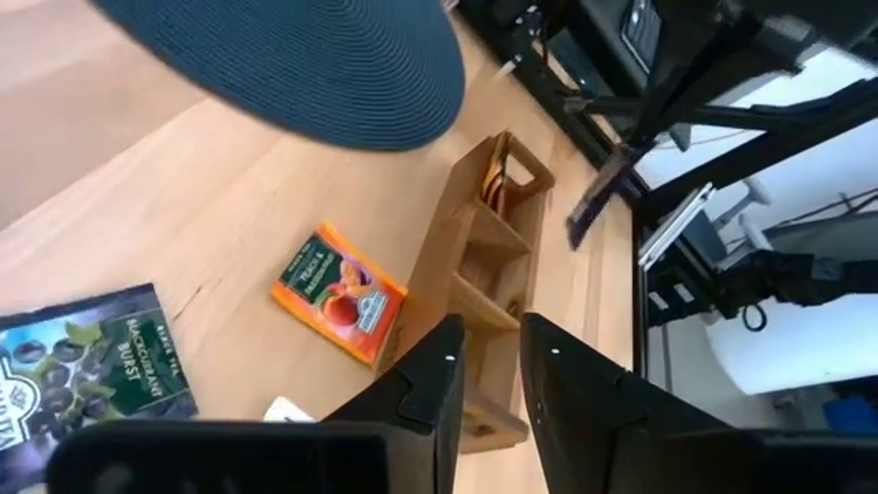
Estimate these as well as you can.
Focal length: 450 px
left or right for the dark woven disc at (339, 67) left
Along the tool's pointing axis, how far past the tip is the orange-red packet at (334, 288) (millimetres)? 154
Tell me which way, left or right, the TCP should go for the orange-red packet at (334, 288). left
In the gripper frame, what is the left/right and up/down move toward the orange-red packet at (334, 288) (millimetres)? left 78, down 60
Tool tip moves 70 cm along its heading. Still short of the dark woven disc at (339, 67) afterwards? no
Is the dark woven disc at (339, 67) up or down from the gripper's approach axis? up
